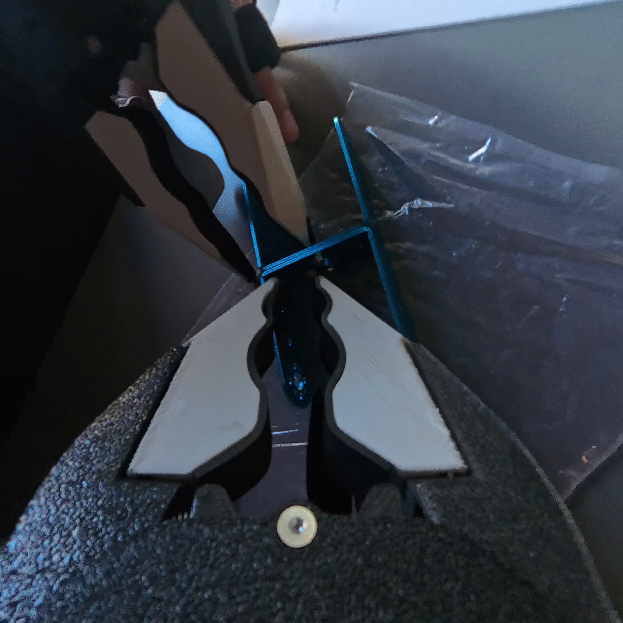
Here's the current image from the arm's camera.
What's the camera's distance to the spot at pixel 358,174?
Maybe 15.8 cm.
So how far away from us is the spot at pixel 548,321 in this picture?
It's 12.9 cm away.
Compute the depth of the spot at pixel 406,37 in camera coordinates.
Around 17.6 cm.
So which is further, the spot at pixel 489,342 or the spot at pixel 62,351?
It would be the spot at pixel 62,351.
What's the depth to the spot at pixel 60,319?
Approximately 26.5 cm.
